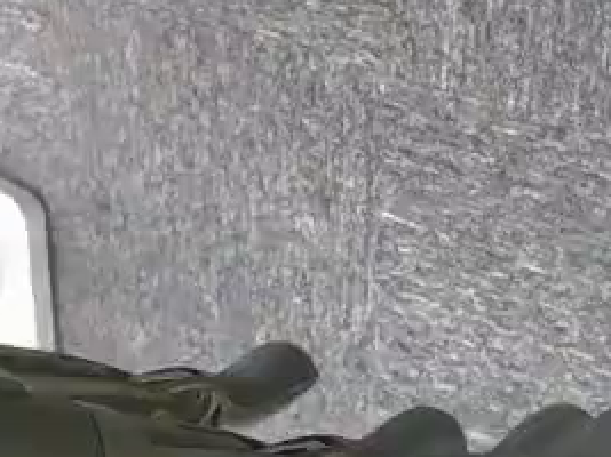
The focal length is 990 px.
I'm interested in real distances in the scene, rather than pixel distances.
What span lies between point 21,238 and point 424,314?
1.929 feet

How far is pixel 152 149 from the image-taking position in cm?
106.5

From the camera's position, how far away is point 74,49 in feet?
3.620

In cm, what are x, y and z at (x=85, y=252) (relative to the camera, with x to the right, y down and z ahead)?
(-25.5, 2.7, 121.3)

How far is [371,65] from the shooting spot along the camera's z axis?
821 mm

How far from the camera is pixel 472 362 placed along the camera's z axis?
2.786 ft

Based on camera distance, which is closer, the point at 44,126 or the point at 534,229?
the point at 534,229

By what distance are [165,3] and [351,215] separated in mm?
287

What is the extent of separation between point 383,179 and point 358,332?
164 millimetres

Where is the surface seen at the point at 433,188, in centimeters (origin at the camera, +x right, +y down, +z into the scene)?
(10.8, -3.4, 81.6)

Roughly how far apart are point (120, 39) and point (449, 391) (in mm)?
496

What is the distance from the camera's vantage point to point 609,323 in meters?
0.740

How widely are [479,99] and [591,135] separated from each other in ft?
0.323

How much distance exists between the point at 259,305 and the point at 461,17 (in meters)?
0.403

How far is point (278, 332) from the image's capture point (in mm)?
1017

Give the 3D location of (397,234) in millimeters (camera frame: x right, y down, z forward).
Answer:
(82, 4, 862)

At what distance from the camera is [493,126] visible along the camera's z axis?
75.5 cm

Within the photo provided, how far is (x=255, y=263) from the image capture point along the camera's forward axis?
1006 mm

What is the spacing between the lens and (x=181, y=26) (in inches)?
38.24
